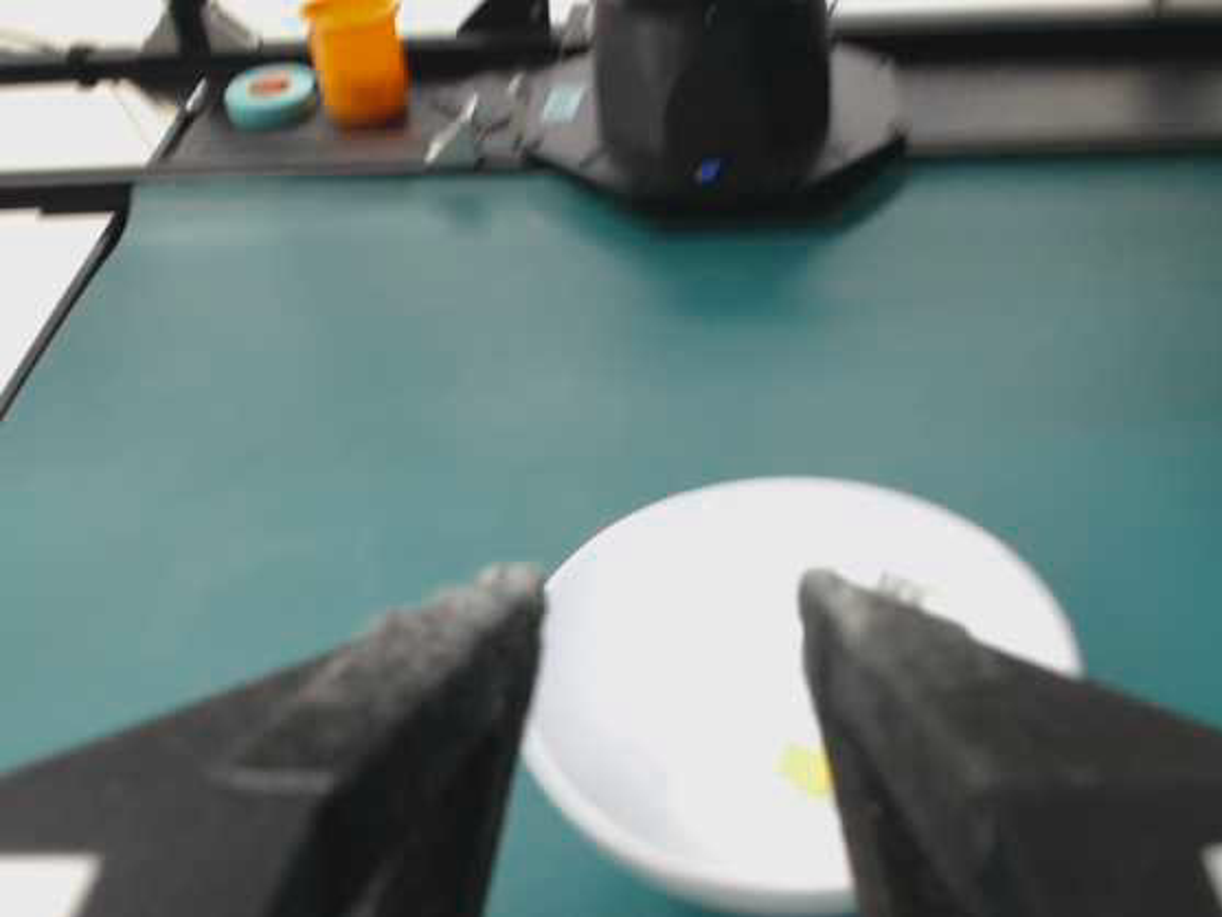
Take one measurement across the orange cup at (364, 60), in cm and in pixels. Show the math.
Actual size ≈ 5.1 cm
Edges: (314, 69), (405, 54)
Size in pixels = √((405 - 314)² + (69 - 54)²) = 92 px
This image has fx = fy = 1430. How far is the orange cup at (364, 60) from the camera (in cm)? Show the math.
Depth = focal length · actual size / size in pixels = 1430 · 5.1 / 92 = 79.3 cm
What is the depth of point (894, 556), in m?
0.434
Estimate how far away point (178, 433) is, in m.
0.575
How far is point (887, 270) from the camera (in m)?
0.654
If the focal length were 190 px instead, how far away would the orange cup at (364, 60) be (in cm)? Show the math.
Depth = focal length · actual size / size in pixels = 190 · 5.1 / 92 = 10.5 cm
